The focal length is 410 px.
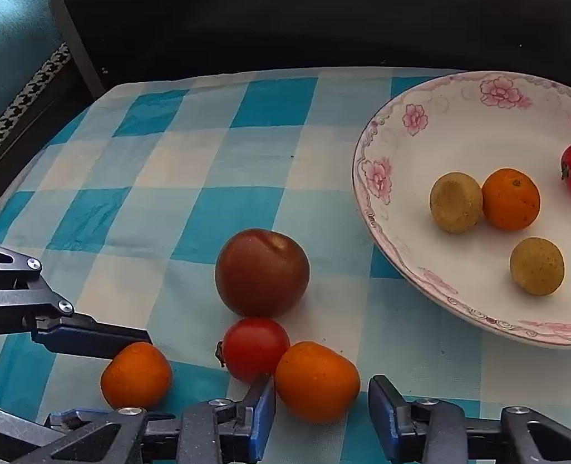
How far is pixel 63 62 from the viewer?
421mm

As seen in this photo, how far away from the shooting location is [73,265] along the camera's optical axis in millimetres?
243

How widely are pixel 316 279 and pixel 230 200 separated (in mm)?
79

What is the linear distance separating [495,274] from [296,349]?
3.95 inches

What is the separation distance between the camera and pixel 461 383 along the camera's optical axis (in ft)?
0.50

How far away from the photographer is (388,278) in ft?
0.63

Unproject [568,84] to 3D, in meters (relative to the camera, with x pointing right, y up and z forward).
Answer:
(0.208, 0.121, 0.245)

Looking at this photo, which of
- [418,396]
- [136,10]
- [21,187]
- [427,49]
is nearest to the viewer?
[418,396]

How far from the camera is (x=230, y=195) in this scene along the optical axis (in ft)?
0.82

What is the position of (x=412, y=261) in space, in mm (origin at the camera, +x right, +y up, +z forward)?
(53, -12, 167)

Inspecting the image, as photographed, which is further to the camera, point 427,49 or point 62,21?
point 62,21

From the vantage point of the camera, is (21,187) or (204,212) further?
(21,187)

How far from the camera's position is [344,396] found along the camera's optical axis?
5.01 inches

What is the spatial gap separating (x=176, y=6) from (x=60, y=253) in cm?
23.7

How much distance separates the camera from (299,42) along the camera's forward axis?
1.022 ft

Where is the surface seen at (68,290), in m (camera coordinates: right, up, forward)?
(-0.137, -0.032, 0.232)

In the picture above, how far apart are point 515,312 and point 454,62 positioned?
8.14 inches

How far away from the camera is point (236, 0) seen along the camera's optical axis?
30.2cm

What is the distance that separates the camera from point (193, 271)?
0.721ft

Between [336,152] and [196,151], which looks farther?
[196,151]

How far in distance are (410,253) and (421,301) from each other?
2.5cm

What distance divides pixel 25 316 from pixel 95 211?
0.14 metres

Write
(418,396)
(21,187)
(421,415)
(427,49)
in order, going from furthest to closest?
(21,187), (427,49), (418,396), (421,415)
